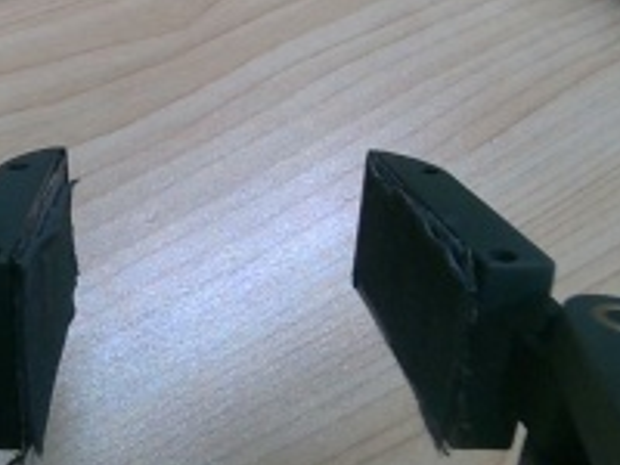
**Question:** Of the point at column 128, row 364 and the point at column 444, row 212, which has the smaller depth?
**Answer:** The point at column 444, row 212 is closer to the camera.

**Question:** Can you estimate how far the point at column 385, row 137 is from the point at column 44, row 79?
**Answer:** I get 3.5 inches.

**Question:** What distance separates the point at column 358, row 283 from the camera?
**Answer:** Looks like 4.8 inches.

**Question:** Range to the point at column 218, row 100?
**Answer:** 6.7 inches.

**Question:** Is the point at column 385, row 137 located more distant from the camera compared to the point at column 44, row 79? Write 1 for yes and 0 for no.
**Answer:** 1

